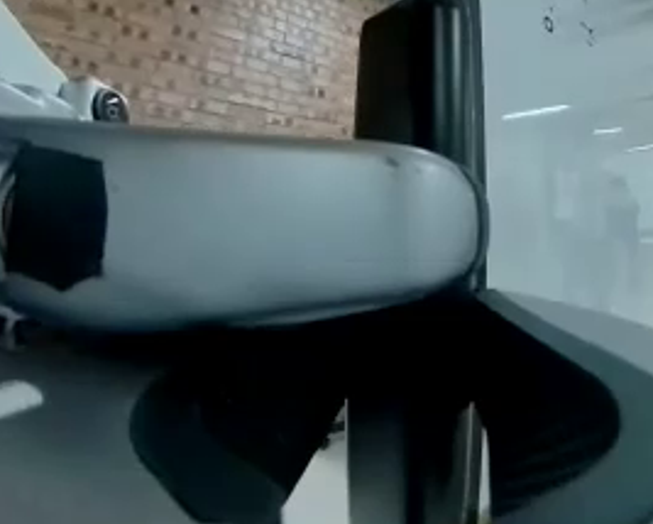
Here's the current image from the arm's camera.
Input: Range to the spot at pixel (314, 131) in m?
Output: Approximately 1.58 m.
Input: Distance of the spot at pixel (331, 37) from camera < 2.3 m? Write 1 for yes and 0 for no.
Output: 1
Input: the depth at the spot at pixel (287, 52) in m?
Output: Approximately 1.45 m.
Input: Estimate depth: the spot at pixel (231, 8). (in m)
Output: Approximately 1.28 m.
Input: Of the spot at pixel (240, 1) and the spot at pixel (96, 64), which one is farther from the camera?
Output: The spot at pixel (240, 1).
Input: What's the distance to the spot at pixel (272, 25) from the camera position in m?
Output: Approximately 1.39 m.
